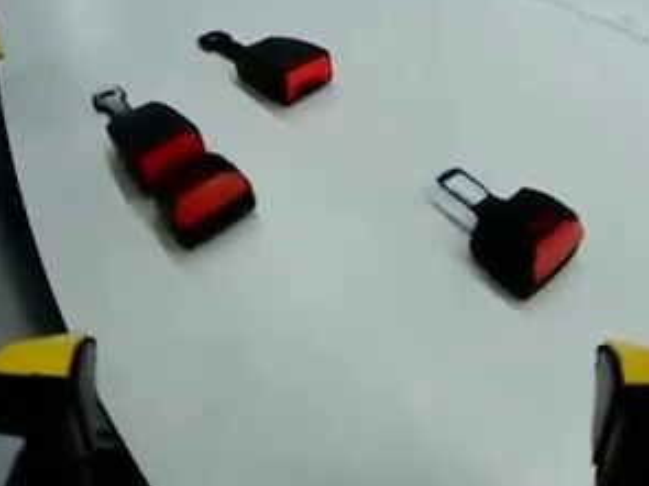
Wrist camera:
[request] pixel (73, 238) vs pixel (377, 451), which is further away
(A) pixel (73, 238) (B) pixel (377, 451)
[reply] A
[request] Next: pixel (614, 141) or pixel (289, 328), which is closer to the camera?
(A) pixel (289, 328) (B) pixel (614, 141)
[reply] A
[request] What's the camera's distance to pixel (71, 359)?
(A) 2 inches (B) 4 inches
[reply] B
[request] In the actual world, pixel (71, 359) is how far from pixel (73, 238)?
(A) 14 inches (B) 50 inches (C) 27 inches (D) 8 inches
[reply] D
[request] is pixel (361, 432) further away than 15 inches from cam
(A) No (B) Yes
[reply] A
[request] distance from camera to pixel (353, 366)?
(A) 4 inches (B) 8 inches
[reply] B
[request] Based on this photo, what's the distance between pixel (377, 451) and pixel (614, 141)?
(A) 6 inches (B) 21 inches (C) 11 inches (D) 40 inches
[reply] C
